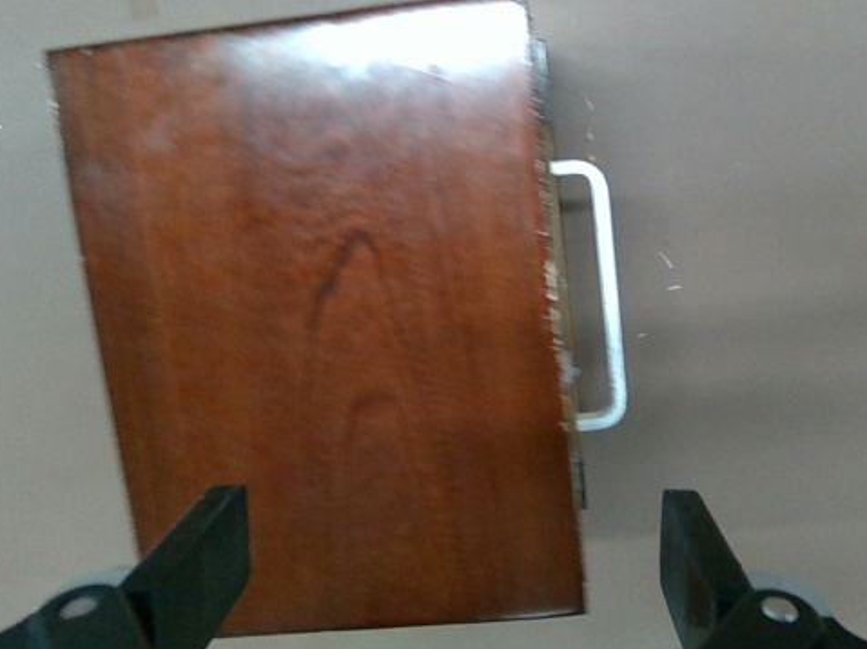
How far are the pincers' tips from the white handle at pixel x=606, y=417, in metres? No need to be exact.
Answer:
0.43
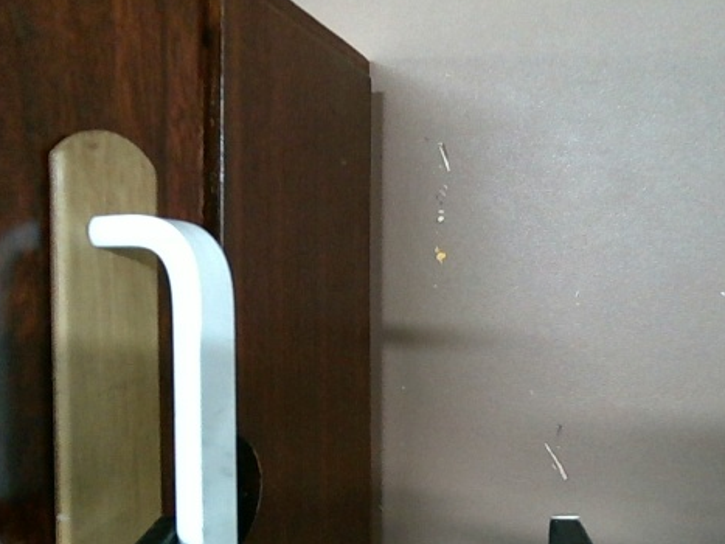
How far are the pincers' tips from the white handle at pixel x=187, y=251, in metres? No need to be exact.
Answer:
0.09
